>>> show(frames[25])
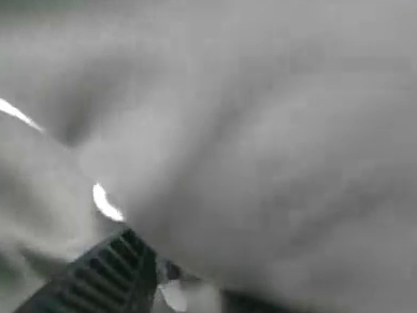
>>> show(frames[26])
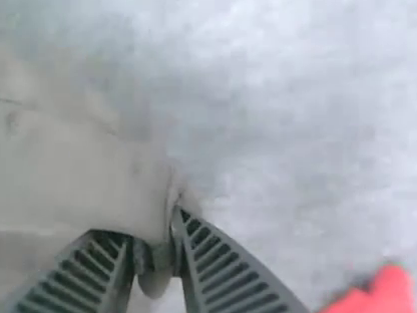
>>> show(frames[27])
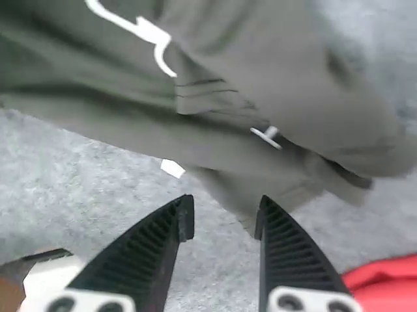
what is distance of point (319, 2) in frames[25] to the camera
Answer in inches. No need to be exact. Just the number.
4
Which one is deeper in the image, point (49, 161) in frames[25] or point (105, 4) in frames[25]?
point (49, 161) in frames[25]
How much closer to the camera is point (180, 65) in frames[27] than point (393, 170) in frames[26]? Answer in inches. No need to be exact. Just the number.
8
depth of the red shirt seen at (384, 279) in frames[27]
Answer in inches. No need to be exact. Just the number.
9
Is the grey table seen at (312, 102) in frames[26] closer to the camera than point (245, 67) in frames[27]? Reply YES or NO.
NO
